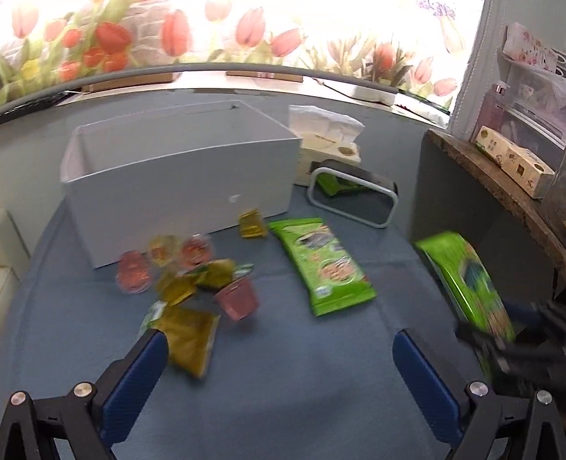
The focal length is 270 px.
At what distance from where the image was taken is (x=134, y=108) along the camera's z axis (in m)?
0.48

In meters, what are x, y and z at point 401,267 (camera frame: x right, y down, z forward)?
(0.166, 0.050, 0.353)

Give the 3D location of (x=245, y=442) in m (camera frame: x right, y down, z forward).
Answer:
(-0.030, 0.167, 0.165)

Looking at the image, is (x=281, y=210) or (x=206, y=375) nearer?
(x=206, y=375)

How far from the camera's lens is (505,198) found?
16.61 inches

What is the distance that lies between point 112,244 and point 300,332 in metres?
0.23

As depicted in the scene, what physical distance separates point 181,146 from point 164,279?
0.938 ft

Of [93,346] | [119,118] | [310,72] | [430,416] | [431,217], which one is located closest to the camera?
[430,416]

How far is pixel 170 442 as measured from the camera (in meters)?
0.15

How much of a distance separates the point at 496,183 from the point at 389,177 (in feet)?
1.09

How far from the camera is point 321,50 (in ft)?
1.62

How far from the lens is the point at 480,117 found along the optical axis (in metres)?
0.62

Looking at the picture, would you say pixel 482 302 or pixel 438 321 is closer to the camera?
pixel 482 302

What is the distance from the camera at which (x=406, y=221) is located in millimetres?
875

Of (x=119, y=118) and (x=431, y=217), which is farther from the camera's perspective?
(x=431, y=217)

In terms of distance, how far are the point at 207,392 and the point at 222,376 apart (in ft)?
0.07

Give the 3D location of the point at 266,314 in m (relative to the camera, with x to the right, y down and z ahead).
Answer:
(-0.017, 0.086, 0.267)

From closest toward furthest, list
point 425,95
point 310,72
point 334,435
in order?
point 334,435
point 310,72
point 425,95

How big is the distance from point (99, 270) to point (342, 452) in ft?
1.05

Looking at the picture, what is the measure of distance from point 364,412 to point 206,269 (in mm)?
195

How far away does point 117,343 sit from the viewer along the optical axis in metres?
0.21

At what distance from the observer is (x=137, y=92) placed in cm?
46.1

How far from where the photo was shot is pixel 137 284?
0.848 feet
